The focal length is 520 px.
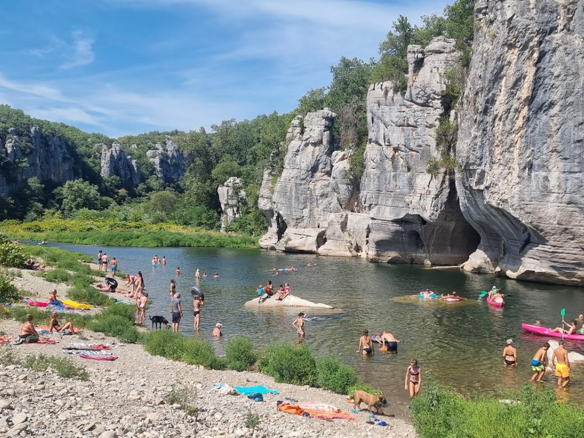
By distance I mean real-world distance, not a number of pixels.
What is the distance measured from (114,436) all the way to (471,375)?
10114mm

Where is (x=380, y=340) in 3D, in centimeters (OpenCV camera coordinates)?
(293, 401, 1714)

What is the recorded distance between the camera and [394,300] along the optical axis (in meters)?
25.3

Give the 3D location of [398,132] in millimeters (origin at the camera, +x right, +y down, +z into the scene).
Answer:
(8262, -6713, 40065)

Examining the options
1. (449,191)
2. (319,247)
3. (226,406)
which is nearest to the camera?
(226,406)

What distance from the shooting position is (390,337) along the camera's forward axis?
16850 millimetres

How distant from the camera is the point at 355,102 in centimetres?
5215

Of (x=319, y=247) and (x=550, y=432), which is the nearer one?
(x=550, y=432)

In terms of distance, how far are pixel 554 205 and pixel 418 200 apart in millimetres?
11593

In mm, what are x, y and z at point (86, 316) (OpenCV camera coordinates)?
(-6993, 3306, 18073)

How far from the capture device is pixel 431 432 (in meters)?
8.85

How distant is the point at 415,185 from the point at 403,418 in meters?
28.8

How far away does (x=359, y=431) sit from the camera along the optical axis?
32.4 feet

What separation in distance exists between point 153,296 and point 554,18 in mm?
24699

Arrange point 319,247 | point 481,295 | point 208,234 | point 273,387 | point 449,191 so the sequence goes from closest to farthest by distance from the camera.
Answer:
1. point 273,387
2. point 481,295
3. point 449,191
4. point 319,247
5. point 208,234

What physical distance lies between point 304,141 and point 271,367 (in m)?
40.7

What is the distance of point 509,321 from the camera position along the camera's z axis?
814 inches

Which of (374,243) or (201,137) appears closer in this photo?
(374,243)

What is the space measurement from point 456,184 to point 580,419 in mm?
27356

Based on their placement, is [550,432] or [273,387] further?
[273,387]

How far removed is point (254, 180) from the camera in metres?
65.9

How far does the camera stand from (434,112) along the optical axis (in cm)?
3757

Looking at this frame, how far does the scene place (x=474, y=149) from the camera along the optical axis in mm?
30667
